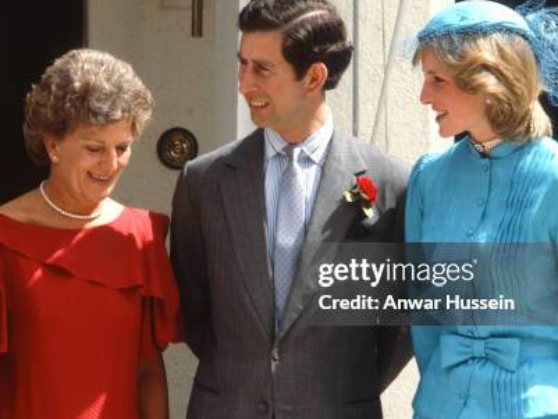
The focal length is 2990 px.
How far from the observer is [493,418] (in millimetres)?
6696

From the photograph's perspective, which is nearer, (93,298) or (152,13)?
(93,298)

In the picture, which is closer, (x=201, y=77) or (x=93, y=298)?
(x=93, y=298)

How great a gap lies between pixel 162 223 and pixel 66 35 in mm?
5281

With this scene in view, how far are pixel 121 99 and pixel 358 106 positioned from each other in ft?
7.11

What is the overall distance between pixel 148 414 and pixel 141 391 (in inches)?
2.5

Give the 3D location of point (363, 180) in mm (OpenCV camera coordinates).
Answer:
(212, -73, 7493)

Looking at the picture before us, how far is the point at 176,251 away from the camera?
7.88m

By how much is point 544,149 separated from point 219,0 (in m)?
2.88

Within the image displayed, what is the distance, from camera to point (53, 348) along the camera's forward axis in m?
7.14

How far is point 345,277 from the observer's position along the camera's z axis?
7470 millimetres

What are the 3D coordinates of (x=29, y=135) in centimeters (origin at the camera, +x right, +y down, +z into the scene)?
(-62, -18, 743)

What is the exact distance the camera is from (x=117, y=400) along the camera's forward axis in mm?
7274

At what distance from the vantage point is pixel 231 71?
9325 mm

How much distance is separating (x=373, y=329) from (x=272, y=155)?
514 mm

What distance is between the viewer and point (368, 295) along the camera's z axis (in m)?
7.62

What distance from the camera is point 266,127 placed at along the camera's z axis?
302 inches

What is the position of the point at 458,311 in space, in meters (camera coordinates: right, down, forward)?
(0.42, 0.24, 7.03)

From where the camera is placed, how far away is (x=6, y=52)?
517 inches

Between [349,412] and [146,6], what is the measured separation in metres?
5.00

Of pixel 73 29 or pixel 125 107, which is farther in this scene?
pixel 73 29
